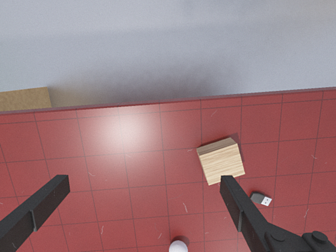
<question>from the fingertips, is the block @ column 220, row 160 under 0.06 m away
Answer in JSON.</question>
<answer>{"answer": false}</answer>
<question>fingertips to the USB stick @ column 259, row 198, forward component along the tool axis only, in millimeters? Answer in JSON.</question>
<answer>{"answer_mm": 133}</answer>
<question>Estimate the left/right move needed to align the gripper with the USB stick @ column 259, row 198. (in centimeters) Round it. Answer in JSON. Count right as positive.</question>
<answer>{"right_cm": 14}</answer>
